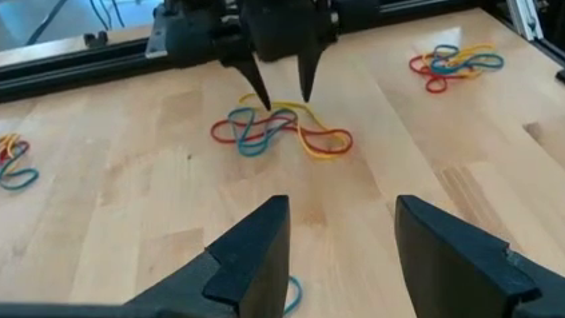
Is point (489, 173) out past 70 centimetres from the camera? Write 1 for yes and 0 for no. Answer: 0
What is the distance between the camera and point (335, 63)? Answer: 50.1 centimetres.
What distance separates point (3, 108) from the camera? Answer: 54.4 centimetres.
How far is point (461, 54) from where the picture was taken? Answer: 46.9 centimetres.
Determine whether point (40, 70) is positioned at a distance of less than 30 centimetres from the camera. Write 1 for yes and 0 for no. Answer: 0
